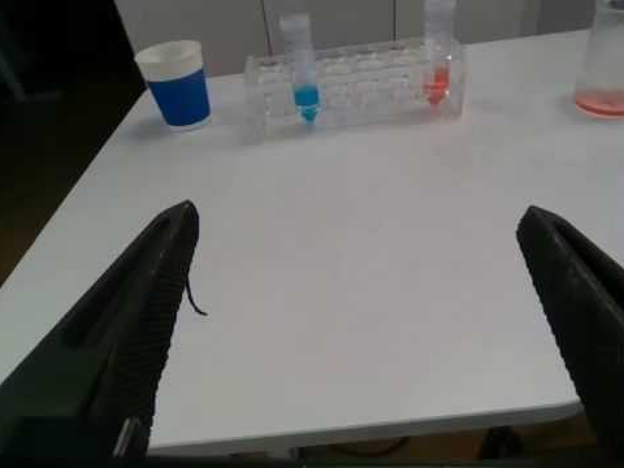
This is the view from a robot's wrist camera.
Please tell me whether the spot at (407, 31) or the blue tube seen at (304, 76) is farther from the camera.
spot at (407, 31)

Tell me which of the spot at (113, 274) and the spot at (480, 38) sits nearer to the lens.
spot at (113, 274)

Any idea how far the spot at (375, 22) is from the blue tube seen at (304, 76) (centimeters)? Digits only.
99.6

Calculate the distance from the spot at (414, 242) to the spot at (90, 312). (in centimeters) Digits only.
27.7

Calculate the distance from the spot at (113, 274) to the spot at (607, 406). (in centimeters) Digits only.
10.3

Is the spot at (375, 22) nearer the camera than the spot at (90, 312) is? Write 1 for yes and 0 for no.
0

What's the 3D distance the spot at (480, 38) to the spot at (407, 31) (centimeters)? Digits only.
24.6

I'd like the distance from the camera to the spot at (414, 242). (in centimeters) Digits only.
32.9

